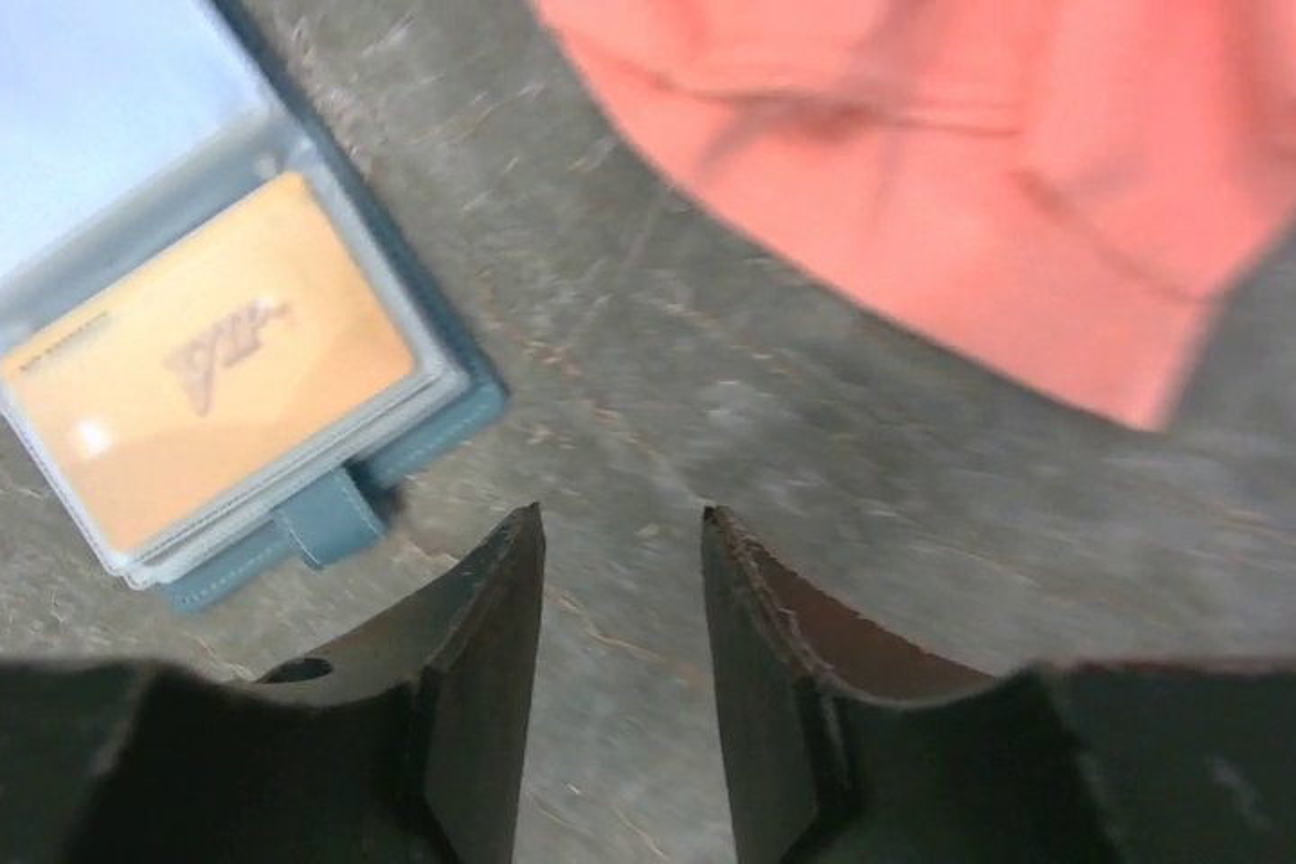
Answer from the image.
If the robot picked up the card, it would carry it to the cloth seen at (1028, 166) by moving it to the right in the frame.
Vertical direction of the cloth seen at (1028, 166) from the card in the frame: up
